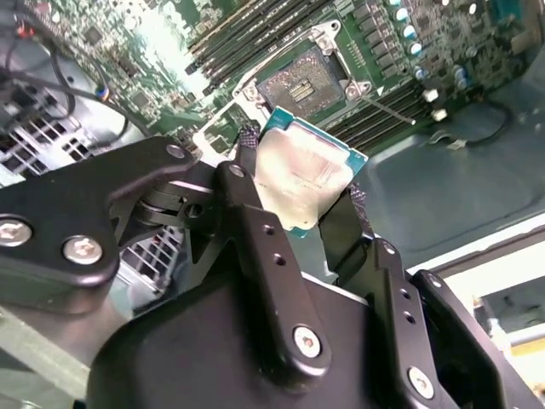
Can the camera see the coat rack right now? no
For this image, determine the depth of point column 111, row 93. 294 mm
Does this frame include the cpu? yes
